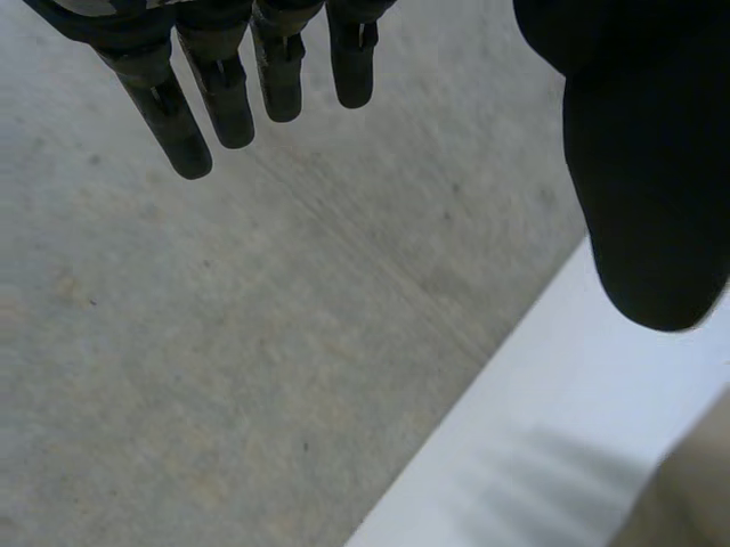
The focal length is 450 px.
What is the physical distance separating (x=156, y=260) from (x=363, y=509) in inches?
13.95

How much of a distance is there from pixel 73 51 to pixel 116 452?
449 millimetres

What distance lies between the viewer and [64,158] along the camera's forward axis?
1.606 feet

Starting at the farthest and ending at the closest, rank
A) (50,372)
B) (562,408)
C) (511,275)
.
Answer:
(511,275)
(50,372)
(562,408)

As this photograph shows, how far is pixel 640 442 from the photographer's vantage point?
9.55 inches

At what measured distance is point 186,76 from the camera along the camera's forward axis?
0.523 metres

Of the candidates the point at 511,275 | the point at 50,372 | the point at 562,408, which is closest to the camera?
the point at 562,408

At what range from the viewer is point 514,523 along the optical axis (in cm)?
27.8

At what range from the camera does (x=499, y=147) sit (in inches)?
22.48

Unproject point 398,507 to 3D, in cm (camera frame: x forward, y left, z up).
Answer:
(43.6, -3.2, -22.6)

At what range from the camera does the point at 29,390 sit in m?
0.453

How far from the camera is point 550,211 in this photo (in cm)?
56.9

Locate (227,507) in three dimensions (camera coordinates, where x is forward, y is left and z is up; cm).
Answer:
(46.6, 14.5, -24.2)

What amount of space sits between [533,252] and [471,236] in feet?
0.269

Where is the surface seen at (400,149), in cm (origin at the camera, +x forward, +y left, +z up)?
(55.1, -4.3, 15.7)

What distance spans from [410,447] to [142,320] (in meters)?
0.325

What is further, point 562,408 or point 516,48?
point 516,48

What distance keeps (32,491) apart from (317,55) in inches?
22.44

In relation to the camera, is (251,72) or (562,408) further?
(251,72)

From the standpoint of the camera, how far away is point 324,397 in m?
0.497

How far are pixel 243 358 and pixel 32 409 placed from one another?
8.42 inches

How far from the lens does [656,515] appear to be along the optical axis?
0.668 feet

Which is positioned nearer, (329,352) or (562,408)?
(562,408)
